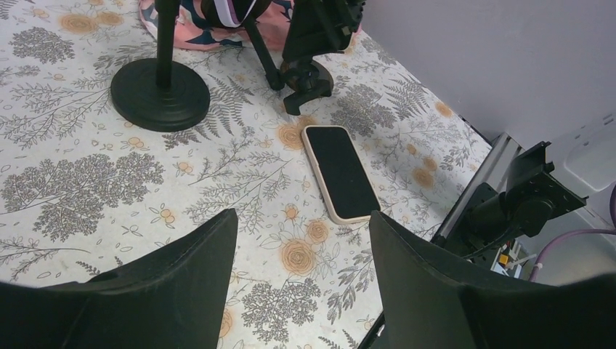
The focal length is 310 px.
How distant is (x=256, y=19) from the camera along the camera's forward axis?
1.684 feet

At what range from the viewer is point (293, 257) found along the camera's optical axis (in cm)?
34.3

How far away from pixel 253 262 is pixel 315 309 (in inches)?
3.14

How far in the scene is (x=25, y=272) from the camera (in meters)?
0.25

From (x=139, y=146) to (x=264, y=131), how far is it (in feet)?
0.50

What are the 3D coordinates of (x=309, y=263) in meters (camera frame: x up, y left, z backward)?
(-0.095, 0.001, -0.346)

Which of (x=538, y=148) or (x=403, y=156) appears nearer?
(x=538, y=148)

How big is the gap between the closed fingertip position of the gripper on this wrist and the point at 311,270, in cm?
21.1

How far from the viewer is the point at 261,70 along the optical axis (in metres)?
0.49

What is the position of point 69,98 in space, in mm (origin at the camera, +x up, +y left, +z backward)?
(88, 267, -343)

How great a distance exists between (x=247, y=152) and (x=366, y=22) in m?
0.54

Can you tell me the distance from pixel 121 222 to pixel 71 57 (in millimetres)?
230

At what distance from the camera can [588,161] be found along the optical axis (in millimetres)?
321

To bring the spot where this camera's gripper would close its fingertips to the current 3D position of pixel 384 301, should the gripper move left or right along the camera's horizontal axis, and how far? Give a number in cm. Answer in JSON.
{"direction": "right", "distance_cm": 3.2}

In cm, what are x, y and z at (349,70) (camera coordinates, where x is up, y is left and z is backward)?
(19.9, -7.3, -58.0)

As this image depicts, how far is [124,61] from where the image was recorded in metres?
0.40

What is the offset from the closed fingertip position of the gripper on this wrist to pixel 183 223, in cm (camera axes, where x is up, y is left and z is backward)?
(-2.8, 12.6, -16.8)

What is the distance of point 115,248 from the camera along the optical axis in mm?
282

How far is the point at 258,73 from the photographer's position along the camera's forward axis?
48.2 cm

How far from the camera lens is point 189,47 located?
44.7cm

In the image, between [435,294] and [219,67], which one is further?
[219,67]

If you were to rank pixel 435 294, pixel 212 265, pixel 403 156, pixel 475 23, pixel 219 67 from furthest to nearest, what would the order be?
pixel 475 23 > pixel 403 156 > pixel 219 67 > pixel 212 265 > pixel 435 294

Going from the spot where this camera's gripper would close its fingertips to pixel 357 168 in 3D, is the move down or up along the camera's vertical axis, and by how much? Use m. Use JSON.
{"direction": "up", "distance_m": 0.032}

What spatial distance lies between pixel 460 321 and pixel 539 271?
0.54 m

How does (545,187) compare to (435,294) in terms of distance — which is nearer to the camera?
(435,294)

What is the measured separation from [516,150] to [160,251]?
0.75m

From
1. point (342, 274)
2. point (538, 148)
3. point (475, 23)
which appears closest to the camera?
point (342, 274)
